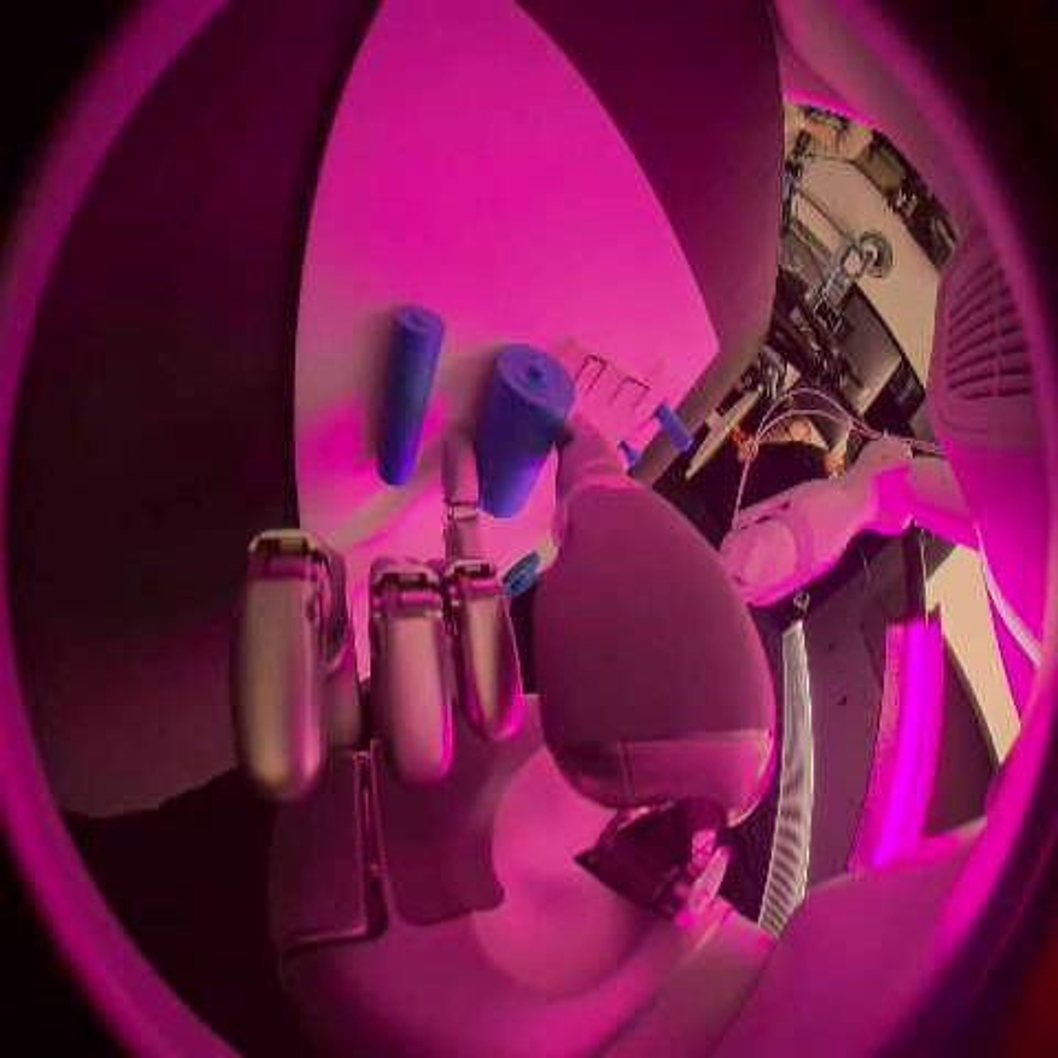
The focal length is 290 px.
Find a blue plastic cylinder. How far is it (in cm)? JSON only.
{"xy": [417, 336], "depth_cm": 6.7}
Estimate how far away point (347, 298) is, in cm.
6.0
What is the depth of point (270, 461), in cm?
7.6
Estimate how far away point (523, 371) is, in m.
0.109
